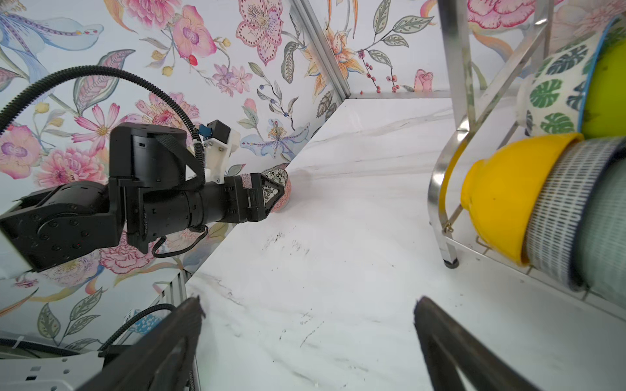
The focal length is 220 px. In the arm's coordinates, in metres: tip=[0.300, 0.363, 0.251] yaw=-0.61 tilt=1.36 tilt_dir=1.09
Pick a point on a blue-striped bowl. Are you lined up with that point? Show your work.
Blue-striped bowl: pixel (558, 217)
Where the gripper would land if it went straight down: below the picture
Error right in the picture ≈ 0.141 m
Error up in the picture ≈ 0.057 m
Picture right, in the arm's axes = (cos(yaw), sin(yaw)) = (cos(-0.61), sin(-0.61)) = (0.820, -0.573)
Picture up, in the arm's axes = (-sin(yaw), cos(yaw)) = (0.573, 0.820)
Move = error right × picture right + error up × picture up = 0.141 × (0.820, -0.573) + 0.057 × (0.573, 0.820) = (0.148, -0.034) m
Target = tip + move = (0.300, 0.363) + (0.148, -0.034) = (0.448, 0.329) m
Distance to move = √(0.148² + (-0.034)²) = 0.152 m
Lined up (within 0.02 m)? 0.152 ≥ 0.02, so no
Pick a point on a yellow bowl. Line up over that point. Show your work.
Yellow bowl: pixel (501, 202)
Where the gripper would land if it went straight down: below the picture
Error right in the picture ≈ 0.122 m
Error up in the picture ≈ 0.082 m
Picture right, in the arm's axes = (cos(yaw), sin(yaw)) = (cos(-0.61), sin(-0.61)) = (0.820, -0.573)
Picture up, in the arm's axes = (-sin(yaw), cos(yaw)) = (0.573, 0.820)
Move = error right × picture right + error up × picture up = 0.122 × (0.820, -0.573) + 0.082 × (0.573, 0.820) = (0.147, -0.003) m
Target = tip + move = (0.300, 0.363) + (0.147, -0.003) = (0.447, 0.360) m
Distance to move = √(0.147² + (-0.003)²) = 0.147 m
Lined up before the move (within 0.02 m)? 0.147 ≥ 0.02, so no
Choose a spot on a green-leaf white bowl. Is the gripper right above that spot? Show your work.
Green-leaf white bowl: pixel (555, 92)
Where the gripper would land if it went straight down: below the picture
Error right in the picture ≈ 0.214 m
Error up in the picture ≈ 0.162 m
Picture right, in the arm's axes = (cos(yaw), sin(yaw)) = (cos(-0.61), sin(-0.61)) = (0.820, -0.573)
Picture up, in the arm's axes = (-sin(yaw), cos(yaw)) = (0.573, 0.820)
Move = error right × picture right + error up × picture up = 0.214 × (0.820, -0.573) + 0.162 × (0.573, 0.820) = (0.268, 0.010) m
Target = tip + move = (0.300, 0.363) + (0.268, 0.010) = (0.568, 0.373) m
Distance to move = √(0.268² + 0.010²) = 0.268 m
Lined up (within 0.02 m)? 0.268 ≥ 0.02, so no
